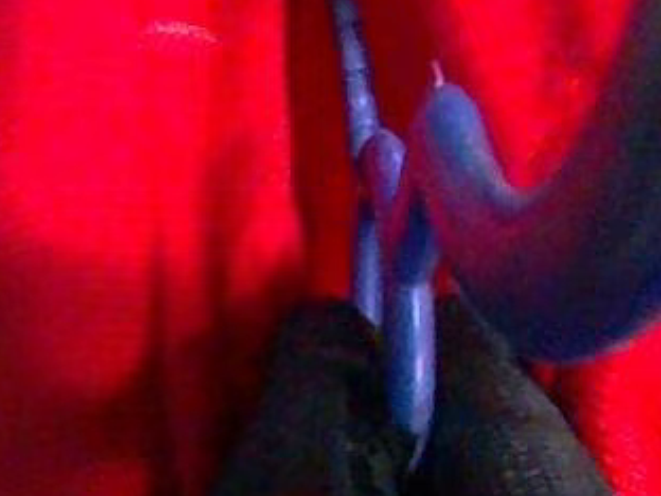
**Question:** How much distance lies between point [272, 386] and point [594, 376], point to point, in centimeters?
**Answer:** Approximately 3 centimeters

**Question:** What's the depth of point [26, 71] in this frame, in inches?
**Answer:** Approximately 3 inches

